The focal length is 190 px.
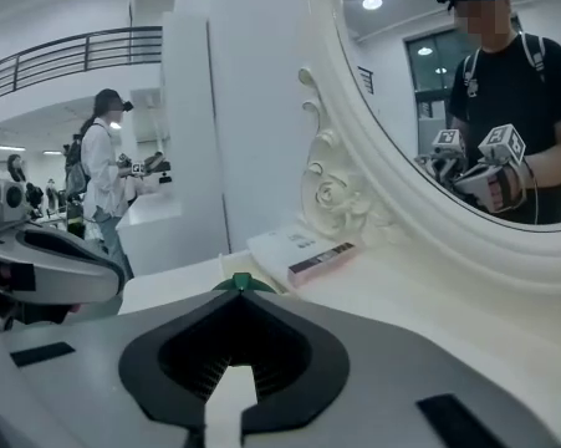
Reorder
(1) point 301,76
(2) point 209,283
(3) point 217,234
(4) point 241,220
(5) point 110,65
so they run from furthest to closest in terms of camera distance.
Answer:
1. (5) point 110,65
2. (3) point 217,234
3. (4) point 241,220
4. (2) point 209,283
5. (1) point 301,76

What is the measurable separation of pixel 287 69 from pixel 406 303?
0.499 m

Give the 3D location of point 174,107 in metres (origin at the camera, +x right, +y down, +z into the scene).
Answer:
(-0.504, -0.564, 0.712)

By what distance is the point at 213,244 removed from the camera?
40.96 inches

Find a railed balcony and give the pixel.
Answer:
(37,64)

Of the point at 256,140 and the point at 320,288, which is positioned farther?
the point at 256,140

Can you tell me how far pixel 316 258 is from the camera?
0.281m

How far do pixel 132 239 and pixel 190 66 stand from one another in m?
0.955

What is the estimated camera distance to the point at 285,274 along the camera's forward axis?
0.279m

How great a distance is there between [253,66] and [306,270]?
0.597m

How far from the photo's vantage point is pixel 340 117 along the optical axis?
25.4cm

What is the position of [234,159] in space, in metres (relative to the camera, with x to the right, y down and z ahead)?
(-0.193, -0.273, 0.751)

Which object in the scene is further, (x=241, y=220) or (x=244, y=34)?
(x=241, y=220)

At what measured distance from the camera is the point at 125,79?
1.741 metres

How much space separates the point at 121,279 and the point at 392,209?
0.984ft

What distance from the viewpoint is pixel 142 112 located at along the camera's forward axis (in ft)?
6.958

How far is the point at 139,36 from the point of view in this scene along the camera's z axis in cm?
155.8

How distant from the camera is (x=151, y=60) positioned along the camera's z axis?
1.830 meters
